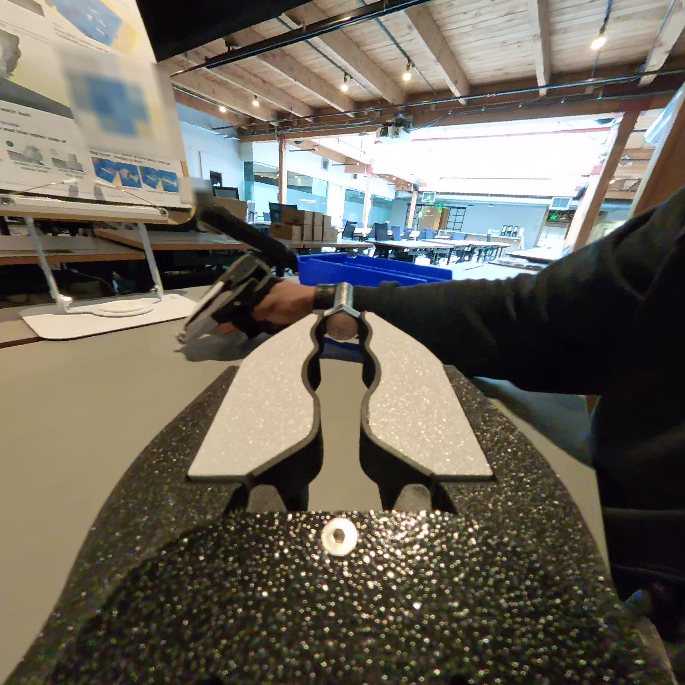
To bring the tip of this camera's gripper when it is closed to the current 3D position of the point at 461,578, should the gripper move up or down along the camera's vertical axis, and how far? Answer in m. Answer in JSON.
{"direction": "down", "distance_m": 0.047}

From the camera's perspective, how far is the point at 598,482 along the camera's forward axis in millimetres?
246

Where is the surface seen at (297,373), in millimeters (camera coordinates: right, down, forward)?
(-14, 10, 92)

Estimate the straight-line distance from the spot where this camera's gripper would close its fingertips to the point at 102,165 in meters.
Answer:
0.554

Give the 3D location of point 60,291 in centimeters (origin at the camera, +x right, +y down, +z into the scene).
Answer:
(-268.1, -48.7, 273.2)

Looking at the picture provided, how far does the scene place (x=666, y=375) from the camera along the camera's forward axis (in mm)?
209

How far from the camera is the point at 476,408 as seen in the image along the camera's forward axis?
0.081m

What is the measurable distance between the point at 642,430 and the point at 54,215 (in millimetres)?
717

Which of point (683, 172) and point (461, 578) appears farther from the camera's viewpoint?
point (683, 172)

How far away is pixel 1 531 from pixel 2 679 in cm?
7.9

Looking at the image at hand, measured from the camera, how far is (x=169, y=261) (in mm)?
1698

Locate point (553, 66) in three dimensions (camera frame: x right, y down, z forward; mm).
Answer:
(3035, -3962, 4126)

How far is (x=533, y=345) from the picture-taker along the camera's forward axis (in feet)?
1.014

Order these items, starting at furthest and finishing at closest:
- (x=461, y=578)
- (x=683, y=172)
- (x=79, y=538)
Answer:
(x=683, y=172), (x=79, y=538), (x=461, y=578)

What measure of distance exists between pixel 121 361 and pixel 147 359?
0.027 meters

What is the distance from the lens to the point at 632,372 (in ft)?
0.774

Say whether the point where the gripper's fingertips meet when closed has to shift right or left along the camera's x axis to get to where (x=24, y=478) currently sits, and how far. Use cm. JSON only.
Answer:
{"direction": "left", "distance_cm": 21.2}

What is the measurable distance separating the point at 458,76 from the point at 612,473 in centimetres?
618.8

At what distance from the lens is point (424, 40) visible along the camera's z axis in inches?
141.33

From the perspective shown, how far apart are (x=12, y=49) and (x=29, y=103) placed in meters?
0.061

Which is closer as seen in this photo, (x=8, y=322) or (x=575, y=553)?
(x=575, y=553)

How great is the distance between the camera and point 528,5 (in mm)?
2960

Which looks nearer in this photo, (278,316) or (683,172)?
(278,316)

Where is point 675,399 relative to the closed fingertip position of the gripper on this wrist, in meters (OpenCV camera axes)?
(0.233, 0.050, 0.057)

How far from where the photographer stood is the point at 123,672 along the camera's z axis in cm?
3.7

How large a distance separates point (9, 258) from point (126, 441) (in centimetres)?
151.7

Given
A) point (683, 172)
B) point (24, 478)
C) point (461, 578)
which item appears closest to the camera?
point (461, 578)
